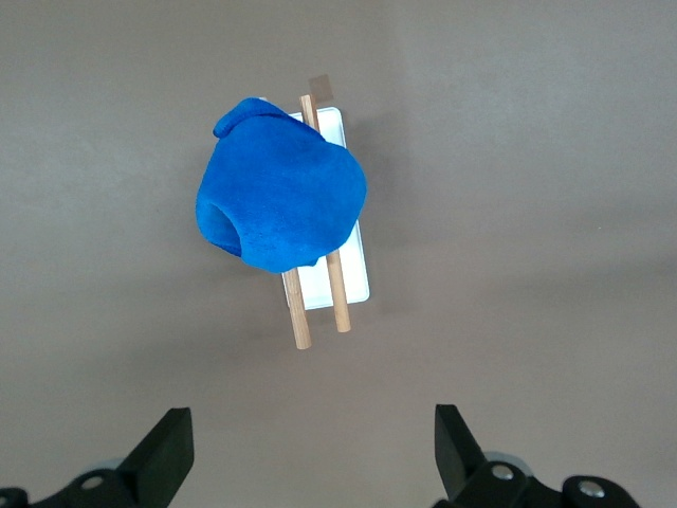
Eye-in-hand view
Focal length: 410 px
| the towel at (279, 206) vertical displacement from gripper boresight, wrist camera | Up: 89 mm |
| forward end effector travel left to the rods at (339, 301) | 264 mm |
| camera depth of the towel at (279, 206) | 336 mm |
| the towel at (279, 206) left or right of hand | Left |
